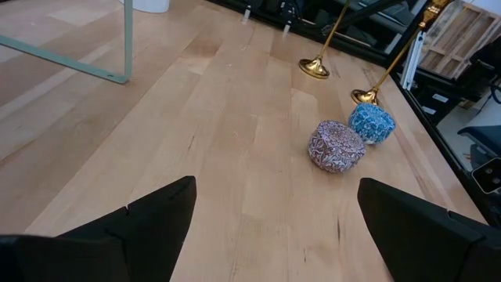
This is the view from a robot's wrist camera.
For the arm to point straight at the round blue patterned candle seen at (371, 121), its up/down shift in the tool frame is 4.0 cm down.
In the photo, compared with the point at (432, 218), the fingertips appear higher.
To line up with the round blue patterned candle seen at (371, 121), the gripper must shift right.
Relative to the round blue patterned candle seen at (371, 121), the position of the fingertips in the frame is lower.
